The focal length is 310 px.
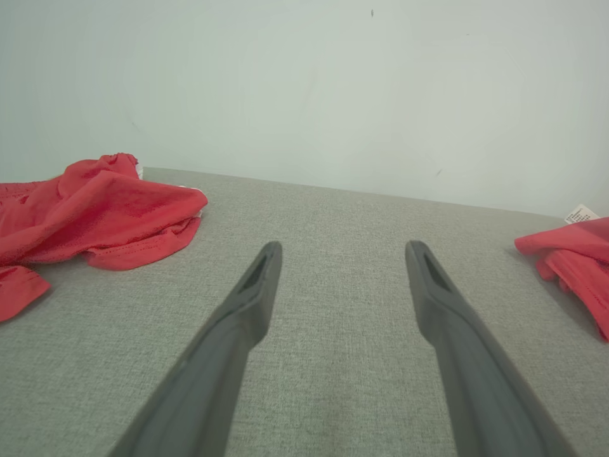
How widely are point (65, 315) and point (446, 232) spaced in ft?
1.206

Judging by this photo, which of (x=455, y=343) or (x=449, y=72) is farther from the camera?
(x=449, y=72)

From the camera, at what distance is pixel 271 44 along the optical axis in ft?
1.749

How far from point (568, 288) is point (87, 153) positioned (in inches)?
31.85

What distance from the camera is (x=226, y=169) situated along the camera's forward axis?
0.644 m

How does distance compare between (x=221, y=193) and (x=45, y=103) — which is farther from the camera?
(x=45, y=103)

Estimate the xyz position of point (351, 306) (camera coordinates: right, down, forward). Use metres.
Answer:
(0.038, 0.063, 0.241)

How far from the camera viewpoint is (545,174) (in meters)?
0.587

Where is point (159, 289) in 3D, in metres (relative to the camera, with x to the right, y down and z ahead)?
(-0.112, 0.048, 0.252)

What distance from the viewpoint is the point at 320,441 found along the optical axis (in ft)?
0.543

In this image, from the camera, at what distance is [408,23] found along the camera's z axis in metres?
0.497

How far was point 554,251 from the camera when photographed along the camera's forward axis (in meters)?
0.283

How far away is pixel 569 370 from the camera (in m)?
0.200

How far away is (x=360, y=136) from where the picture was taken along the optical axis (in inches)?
23.17

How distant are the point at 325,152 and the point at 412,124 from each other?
17.3 centimetres

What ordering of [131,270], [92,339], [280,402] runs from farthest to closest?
[131,270], [92,339], [280,402]

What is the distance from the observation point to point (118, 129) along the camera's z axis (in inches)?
24.61

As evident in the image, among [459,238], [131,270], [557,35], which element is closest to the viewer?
[131,270]

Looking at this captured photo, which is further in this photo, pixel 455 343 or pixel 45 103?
pixel 45 103

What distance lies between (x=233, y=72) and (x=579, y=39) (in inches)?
23.71

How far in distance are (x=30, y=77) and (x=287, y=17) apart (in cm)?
47.3

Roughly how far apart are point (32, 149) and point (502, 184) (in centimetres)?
95.8

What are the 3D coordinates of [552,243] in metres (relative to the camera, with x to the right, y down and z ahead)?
(0.254, 0.015, 0.283)
